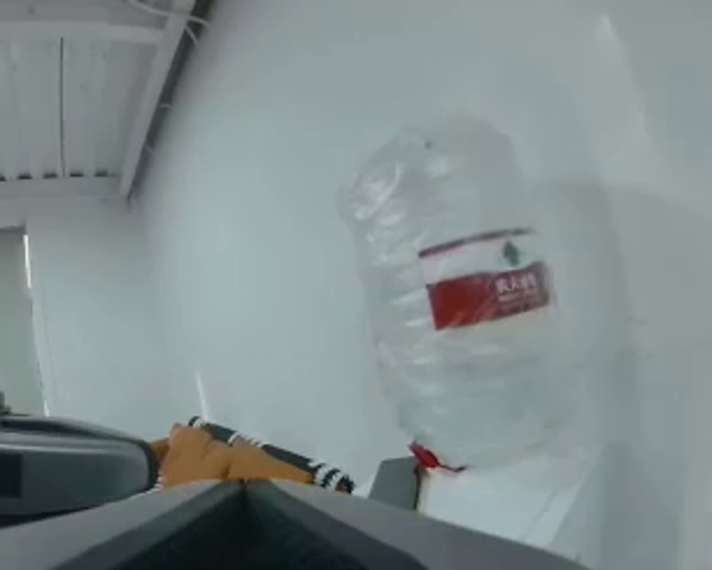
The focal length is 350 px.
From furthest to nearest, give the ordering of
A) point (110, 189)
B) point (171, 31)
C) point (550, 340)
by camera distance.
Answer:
point (110, 189) → point (171, 31) → point (550, 340)

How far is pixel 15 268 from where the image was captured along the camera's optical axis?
205.1cm

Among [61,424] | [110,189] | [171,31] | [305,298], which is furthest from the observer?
[110,189]

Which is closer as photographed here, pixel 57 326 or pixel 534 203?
pixel 534 203

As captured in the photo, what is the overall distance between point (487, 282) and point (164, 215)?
238.1 cm

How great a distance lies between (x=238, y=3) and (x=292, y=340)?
1.441m

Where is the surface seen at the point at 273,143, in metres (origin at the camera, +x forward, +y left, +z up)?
(1.186, 0.274, 0.510)

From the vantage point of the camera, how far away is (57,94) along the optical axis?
61.59 inches

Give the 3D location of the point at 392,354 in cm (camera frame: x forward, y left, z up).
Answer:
(50.4, -5.3, -9.8)

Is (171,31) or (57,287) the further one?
(57,287)

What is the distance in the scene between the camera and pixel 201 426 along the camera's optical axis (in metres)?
1.811

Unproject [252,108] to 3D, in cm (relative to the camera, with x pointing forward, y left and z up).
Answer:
(125.5, 37.0, 69.9)

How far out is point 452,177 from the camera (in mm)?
440

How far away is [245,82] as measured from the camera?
127.1 cm

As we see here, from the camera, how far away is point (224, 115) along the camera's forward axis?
4.702 ft

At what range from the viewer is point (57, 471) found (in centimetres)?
9.3

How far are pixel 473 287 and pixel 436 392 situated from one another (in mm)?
138

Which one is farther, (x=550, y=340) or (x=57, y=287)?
(x=57, y=287)

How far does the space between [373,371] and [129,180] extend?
109.60 inches

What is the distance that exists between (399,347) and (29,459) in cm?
44.0

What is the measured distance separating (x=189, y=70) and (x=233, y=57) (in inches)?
23.81

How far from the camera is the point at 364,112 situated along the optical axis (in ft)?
2.894

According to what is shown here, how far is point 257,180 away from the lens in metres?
1.281
